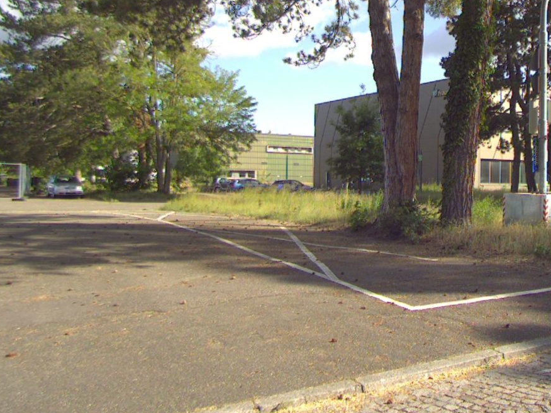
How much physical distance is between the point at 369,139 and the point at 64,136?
22.1 meters

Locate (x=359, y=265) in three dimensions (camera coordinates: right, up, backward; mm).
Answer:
(1255, -850, -9189)

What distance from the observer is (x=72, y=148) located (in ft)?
178

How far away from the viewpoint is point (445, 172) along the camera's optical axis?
13349 millimetres

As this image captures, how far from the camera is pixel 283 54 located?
63.0ft

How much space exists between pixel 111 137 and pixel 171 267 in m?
32.9

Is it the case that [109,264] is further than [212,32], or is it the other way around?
[212,32]

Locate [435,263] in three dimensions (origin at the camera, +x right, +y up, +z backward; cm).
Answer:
(247, -86, -934)

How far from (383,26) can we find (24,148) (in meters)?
36.6

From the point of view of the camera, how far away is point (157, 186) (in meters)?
43.1

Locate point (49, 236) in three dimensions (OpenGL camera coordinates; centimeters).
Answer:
(-395, -48, -1187)

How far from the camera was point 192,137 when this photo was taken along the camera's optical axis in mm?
42382

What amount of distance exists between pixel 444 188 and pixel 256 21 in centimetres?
884

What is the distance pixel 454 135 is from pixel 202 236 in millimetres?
5762

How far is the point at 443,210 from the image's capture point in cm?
1339

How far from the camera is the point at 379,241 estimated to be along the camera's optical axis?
11.7 m

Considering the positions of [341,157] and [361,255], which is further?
[341,157]

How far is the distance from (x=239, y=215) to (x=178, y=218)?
2.05 metres

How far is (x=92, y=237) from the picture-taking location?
1184 centimetres

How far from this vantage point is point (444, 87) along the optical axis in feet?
43.6

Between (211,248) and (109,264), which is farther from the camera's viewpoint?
(211,248)

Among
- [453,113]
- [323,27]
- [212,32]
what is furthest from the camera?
[212,32]

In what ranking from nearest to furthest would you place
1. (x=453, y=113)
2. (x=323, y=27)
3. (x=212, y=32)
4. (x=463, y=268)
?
(x=463, y=268) → (x=453, y=113) → (x=323, y=27) → (x=212, y=32)
